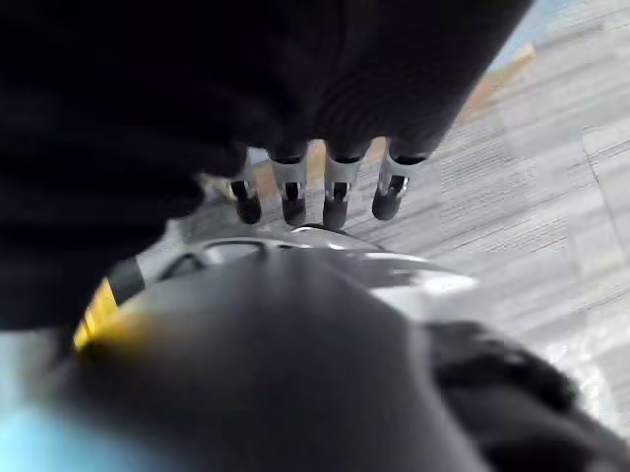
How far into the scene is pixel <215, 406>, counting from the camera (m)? 0.089 m.
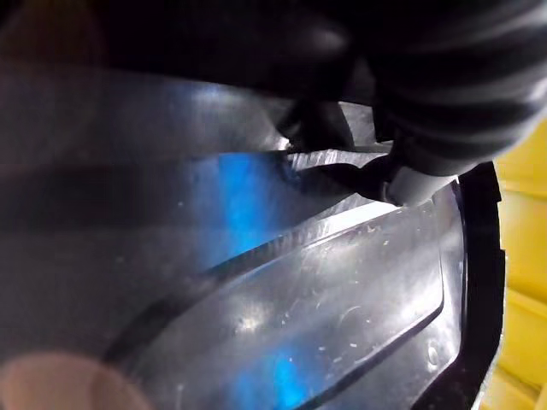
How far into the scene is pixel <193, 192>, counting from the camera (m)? 0.080 m.
